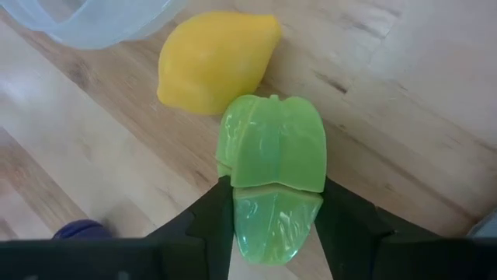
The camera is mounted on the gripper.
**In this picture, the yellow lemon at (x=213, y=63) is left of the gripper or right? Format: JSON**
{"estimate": "left"}

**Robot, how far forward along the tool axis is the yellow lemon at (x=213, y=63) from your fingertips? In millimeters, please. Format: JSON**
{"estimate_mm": 10}

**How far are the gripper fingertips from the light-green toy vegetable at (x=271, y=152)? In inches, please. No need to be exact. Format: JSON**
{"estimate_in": 1}

